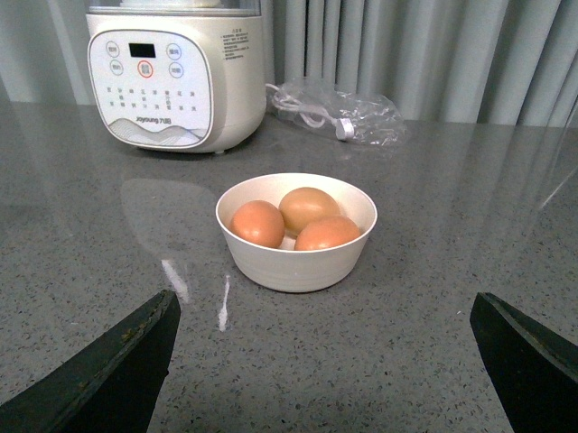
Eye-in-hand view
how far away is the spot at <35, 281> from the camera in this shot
0.261 m.
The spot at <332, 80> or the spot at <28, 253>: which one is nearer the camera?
The spot at <28, 253>.
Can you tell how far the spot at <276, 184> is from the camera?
0.312 m.
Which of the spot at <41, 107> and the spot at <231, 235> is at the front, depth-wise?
The spot at <231, 235>.
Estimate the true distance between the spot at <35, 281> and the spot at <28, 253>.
0.047 m.
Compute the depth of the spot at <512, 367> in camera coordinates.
0.083 m.
